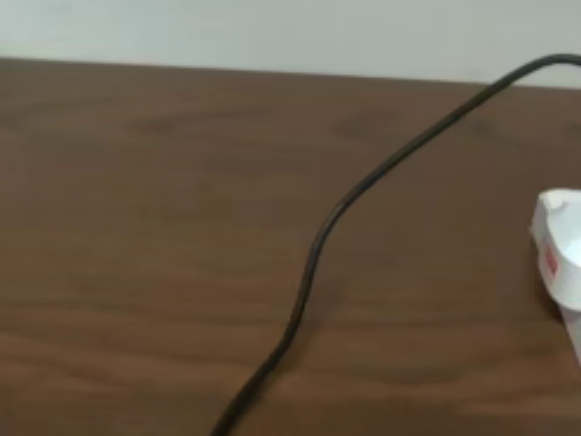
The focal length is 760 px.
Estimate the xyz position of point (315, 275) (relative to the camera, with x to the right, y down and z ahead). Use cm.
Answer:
(1.3, 2.9, 39.0)

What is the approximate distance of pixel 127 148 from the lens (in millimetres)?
502

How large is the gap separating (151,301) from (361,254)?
112 mm

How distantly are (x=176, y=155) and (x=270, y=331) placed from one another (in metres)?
0.177

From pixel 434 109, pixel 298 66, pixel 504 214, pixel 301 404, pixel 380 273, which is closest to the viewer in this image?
pixel 301 404

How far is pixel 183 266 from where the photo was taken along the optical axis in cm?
39.8

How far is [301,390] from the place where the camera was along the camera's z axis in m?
0.325

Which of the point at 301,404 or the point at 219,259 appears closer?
the point at 301,404

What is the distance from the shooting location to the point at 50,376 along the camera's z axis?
33.3 centimetres

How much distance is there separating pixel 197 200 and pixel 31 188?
10.0 cm

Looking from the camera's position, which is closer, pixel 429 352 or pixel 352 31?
pixel 429 352

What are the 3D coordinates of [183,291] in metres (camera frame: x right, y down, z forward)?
(-0.052, 0.036, 0.380)

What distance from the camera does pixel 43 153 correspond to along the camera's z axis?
0.495 meters

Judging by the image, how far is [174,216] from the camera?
0.436 m

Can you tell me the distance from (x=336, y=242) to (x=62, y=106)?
0.250 m

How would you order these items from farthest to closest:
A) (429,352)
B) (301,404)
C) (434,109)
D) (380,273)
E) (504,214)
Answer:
(434,109) → (504,214) → (380,273) → (429,352) → (301,404)

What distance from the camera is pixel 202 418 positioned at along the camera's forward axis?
0.314 m

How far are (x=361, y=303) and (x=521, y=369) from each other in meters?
0.082

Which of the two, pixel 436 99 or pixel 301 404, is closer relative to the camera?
pixel 301 404

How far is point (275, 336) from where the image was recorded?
353 mm

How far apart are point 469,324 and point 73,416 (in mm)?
180

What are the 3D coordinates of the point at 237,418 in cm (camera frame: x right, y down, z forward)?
(-2.1, 8.1, 31.3)

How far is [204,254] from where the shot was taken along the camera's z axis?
0.406m
